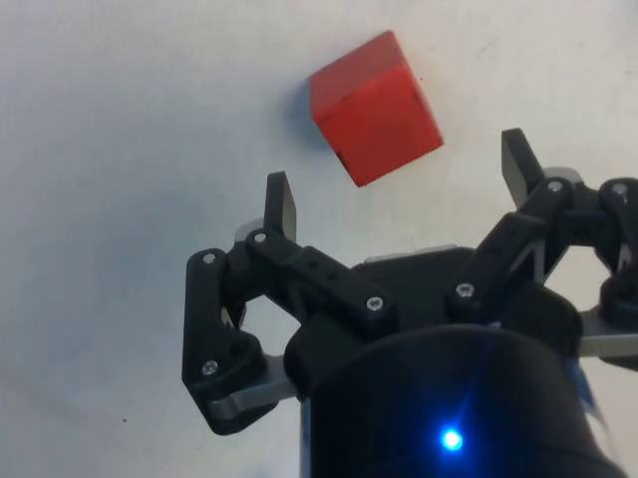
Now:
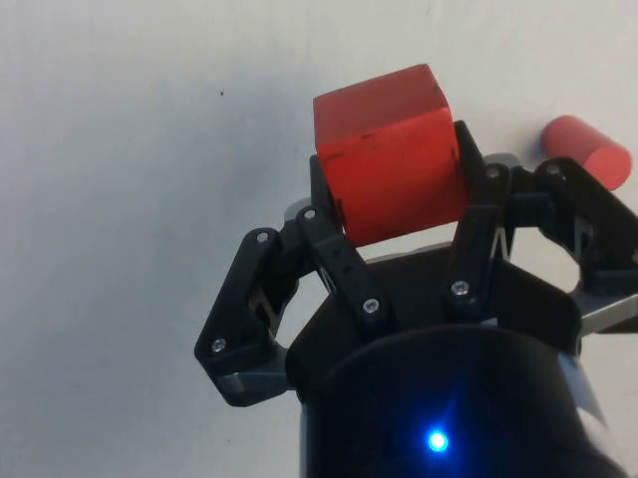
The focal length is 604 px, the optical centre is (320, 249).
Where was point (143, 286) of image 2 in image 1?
[153, 130]
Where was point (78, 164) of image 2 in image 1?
out of view
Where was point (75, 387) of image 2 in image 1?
[69, 250]
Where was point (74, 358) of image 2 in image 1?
[68, 214]
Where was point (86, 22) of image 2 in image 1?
out of view
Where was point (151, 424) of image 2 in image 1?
[157, 299]
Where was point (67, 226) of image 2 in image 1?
[59, 40]
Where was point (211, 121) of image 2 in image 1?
out of view
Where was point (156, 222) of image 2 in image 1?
[173, 44]
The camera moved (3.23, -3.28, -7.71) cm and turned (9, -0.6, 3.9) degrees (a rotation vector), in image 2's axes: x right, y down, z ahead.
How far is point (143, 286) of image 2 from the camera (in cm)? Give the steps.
In image 1: (153, 130)
Lens distortion: small
With the camera's turn undone = (153, 130) rotated by (-9, 0.6, -3.9) degrees = (158, 238)
Shift in y = 238 - 286 = -48 px
Pixels from centre = 238 - 249 = -11 px
Depth = (focal length * move down - pixels from centre * move ahead) / shift = (604 * (-3.28) - (-11) * (-7.71)) / (-48) = (-1981.12 - 84.81) / (-48) = -2065.93 / (-48) = 43.0 cm
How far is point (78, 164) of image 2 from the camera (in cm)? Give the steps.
In image 1: out of view, so can't triangulate
Depth: about 38.8 cm
